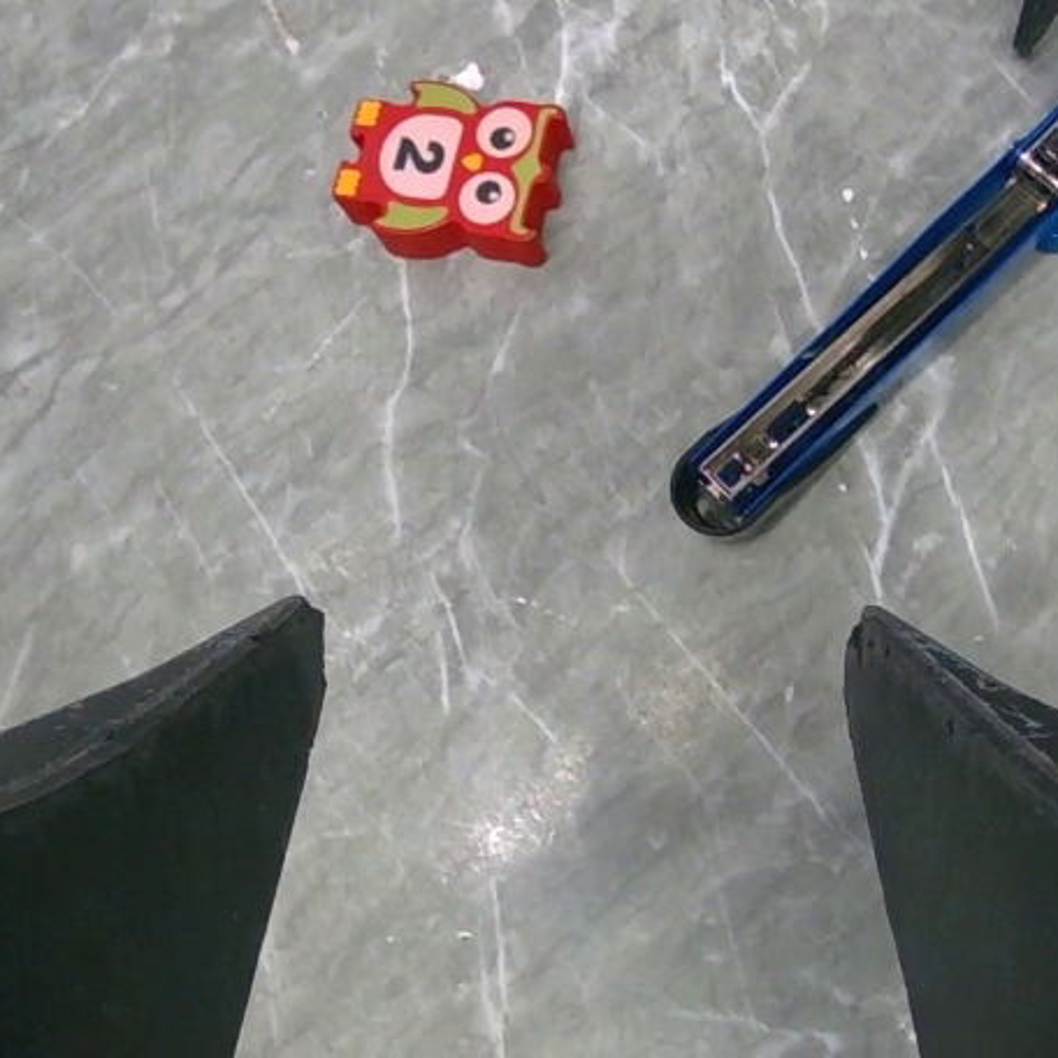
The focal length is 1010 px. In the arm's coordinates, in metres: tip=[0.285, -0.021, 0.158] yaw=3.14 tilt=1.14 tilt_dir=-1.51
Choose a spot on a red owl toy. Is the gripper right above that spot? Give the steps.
Red owl toy: at (444, 186)
Going straight down, the gripper lands at: (675, 694)
Gap right in the picture ≈ -0.070 m
Gap up in the picture ≈ 0.156 m
Picture right, in the arm's axes = (cos(yaw), sin(yaw)) = (cos(3.14), sin(3.14)) = (-1.000, 0.002)
Picture up, in the arm's axes = (-sin(yaw), cos(yaw)) = (-0.002, -1.000)
Move = gap right × picture right + gap up × picture up = -0.070 × (-1.000, 0.002) + 0.156 × (-0.002, -1.000) = (0.070, -0.156) m
Goal = tip + move = (0.285, -0.021) + (0.070, -0.156) = (0.355, -0.177) m
Length of the move = √(0.070² + (-0.156)²) = 0.171 m
Lined up (within 0.02 m)? 0.171 ≥ 0.02, so no
